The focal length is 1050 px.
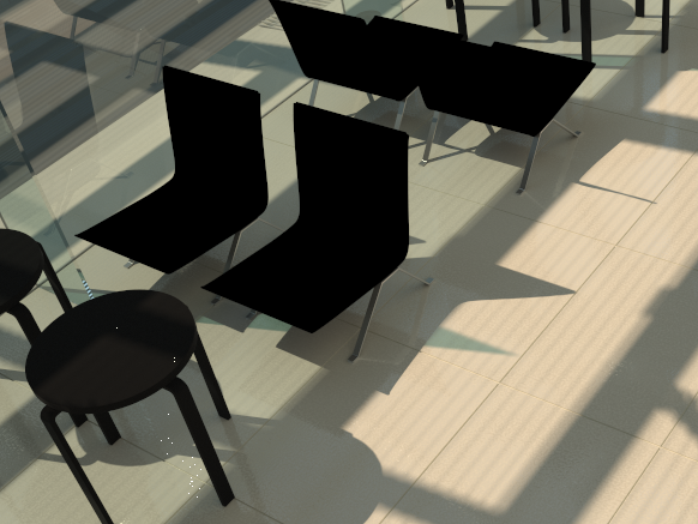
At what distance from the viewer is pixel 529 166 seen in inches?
232

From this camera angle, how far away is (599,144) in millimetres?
6134

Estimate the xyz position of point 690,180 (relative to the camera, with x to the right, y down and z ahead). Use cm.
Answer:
(188, -45, 571)

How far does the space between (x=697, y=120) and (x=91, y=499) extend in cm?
403

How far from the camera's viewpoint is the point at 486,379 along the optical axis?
4.80 meters

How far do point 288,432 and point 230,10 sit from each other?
2.93 meters

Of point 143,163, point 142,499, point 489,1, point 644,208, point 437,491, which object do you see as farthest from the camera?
point 489,1

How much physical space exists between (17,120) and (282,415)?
83.4 inches

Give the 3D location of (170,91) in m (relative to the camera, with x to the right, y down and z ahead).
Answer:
(-0.94, -0.90, 5.88)

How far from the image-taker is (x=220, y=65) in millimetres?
6630

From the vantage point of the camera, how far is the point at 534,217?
5.70 metres

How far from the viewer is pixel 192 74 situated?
5727 millimetres

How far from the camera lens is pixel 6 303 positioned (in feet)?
15.2

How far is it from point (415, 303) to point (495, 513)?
142 cm

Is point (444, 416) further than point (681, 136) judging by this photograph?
No

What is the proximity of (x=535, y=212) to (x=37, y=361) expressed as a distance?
9.07 feet

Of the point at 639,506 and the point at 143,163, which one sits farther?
the point at 143,163

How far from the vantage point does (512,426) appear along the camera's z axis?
455 centimetres

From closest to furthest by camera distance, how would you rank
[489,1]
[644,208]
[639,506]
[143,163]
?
[639,506]
[644,208]
[143,163]
[489,1]

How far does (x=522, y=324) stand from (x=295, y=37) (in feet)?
7.97

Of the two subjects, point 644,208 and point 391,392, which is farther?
point 644,208

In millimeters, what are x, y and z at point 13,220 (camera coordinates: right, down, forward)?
(-1710, -199, 5638)

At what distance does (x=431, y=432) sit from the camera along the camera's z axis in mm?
4612
